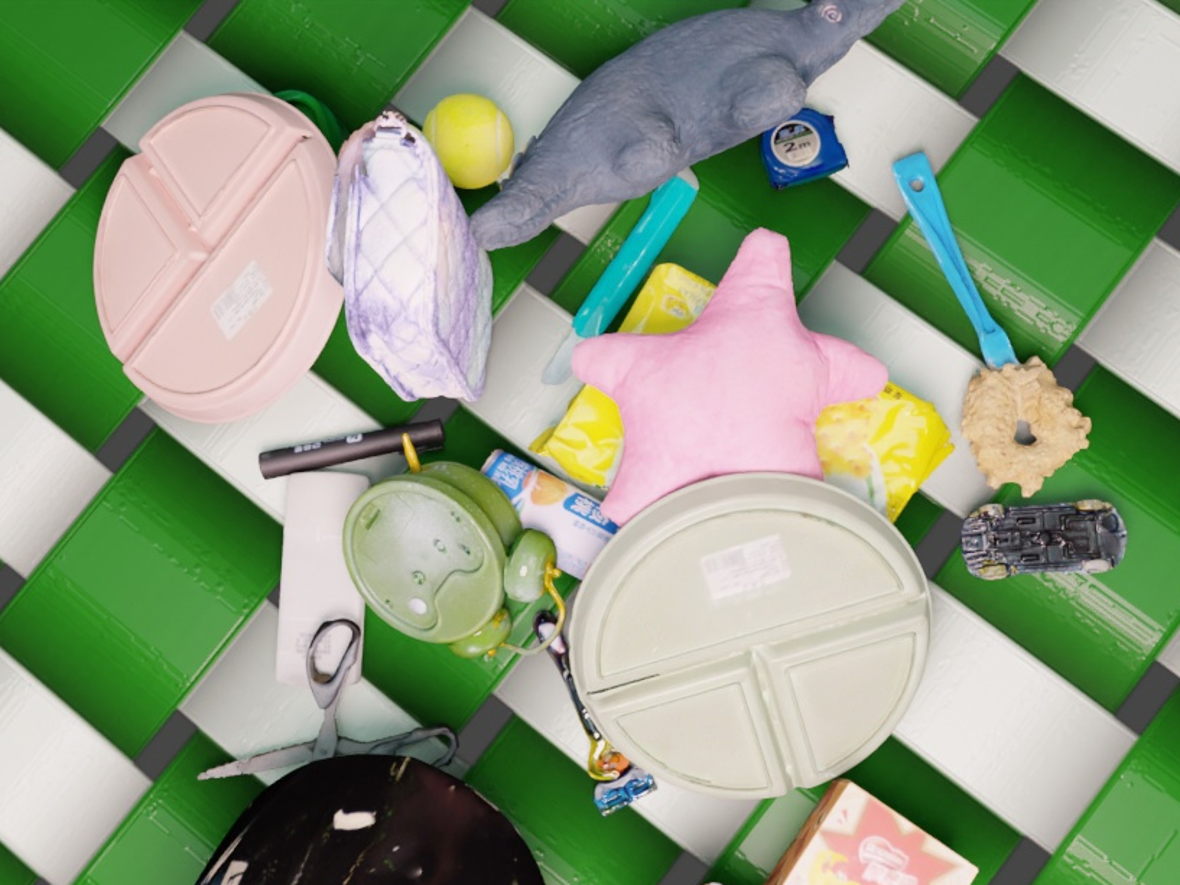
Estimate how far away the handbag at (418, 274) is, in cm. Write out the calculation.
Edge pixels: (382, 113), (470, 402)
Physical size parallel to the image plane ≈ 19.6 cm
Size in the image = √((470 - 382)² + (402 - 113)²) = 302 px
Focal length ≈ 1330 px
Depth = focal length × physical size / size in the image = 1330 × 19.6 / 302 = 86.3 cm
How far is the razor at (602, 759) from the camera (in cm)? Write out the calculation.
Edge pixels: (534, 618), (642, 797)
Physical size parallel to the image plane ≈ 14.1 cm
Size in the image = √((642 - 534)² + (797 - 618)²) = 209 px
Depth = focal length × physical size / size in the image = 1330 × 14.1 / 209 = 89.7 cm
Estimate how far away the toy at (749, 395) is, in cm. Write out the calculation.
Edge pixels: (605, 514), (862, 349)
Physical size parallel to the image plane ≈ 18.9 cm
Size in the image = √((862 - 605)² + (514 - 349)²) = 305 px
Depth = focal length × physical size / size in the image = 1330 × 18.9 / 305 = 82.4 cm
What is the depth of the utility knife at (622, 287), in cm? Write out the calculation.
Edge pixels: (689, 171), (553, 385)
Physical size parallel to the image plane ≈ 17.9 cm
Size in the image = √((689 - 553)² + (385 - 171)²) = 254 px
Depth = focal length × physical size / size in the image = 1330 × 17.9 / 254 = 93.7 cm
